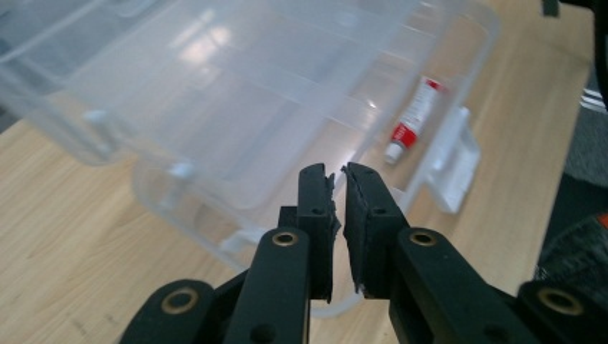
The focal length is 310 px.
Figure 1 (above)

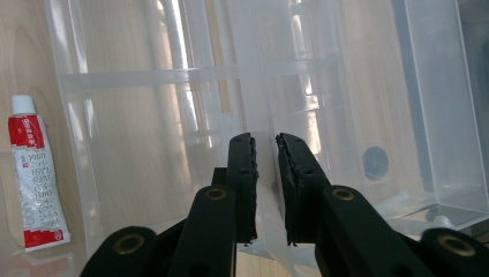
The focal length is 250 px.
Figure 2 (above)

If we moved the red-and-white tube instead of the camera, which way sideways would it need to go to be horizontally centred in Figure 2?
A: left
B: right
B
